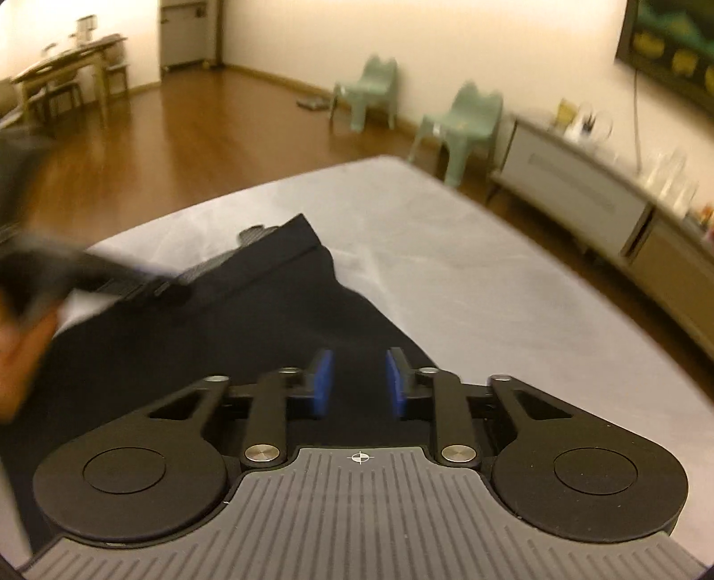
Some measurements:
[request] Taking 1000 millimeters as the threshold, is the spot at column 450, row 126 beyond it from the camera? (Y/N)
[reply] Y
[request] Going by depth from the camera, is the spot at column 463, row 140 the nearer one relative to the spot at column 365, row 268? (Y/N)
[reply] N
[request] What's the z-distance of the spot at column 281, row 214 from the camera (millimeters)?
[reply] The spot at column 281, row 214 sits about 405 millimeters away.
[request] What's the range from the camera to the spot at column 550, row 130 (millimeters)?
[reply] Roughly 1117 millimeters.
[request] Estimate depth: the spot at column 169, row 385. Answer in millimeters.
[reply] About 197 millimeters from the camera.
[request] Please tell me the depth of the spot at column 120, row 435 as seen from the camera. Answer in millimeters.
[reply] The spot at column 120, row 435 sits about 55 millimeters away.
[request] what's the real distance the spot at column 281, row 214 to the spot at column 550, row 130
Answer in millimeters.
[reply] Approximately 1249 millimeters.
